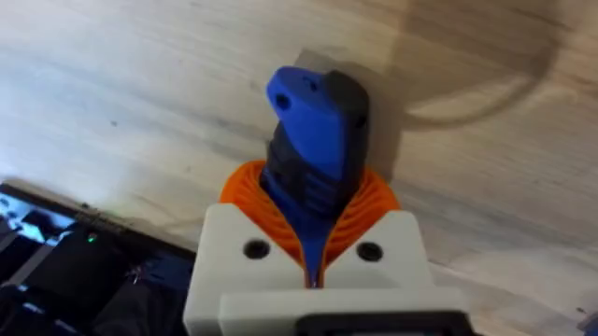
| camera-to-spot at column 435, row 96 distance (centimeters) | 16.1 |
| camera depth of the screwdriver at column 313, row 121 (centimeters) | 16.4 |
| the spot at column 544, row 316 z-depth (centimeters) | 24.6 |
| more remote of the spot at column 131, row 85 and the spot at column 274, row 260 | spot at column 131, row 85 |
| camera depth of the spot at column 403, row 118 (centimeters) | 17.3 |
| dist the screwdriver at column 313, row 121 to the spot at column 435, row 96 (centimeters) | 5.9 |
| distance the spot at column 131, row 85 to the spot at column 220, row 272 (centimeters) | 14.0 |
